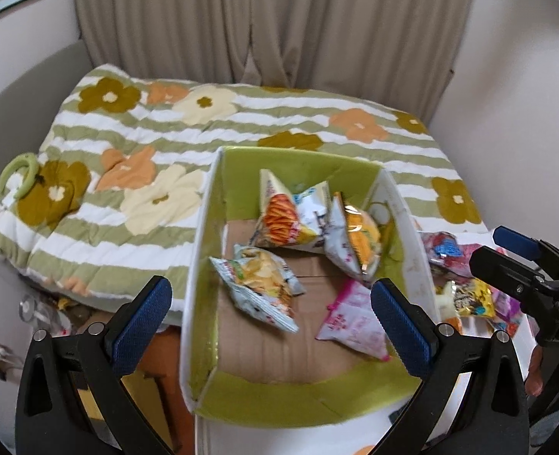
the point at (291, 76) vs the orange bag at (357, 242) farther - the point at (291, 76)
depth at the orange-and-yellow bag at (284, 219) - 12.6 inches
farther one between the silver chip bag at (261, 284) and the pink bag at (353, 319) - the pink bag
